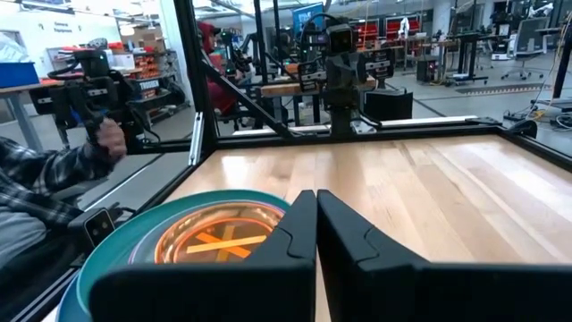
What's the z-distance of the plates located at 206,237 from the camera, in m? roughly 0.356 m
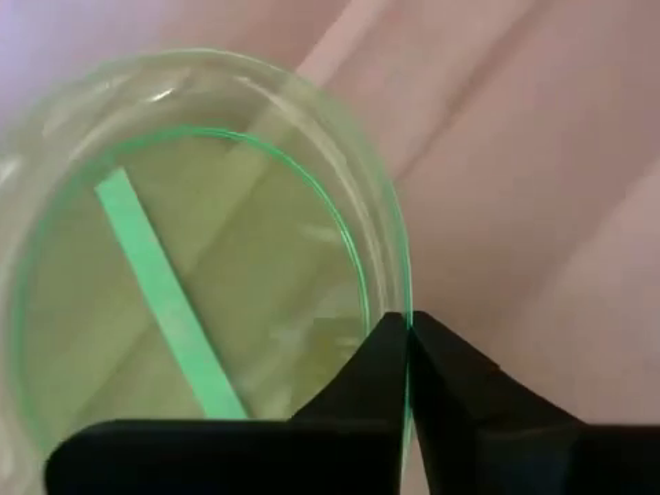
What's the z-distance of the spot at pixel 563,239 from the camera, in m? roughly 0.114 m
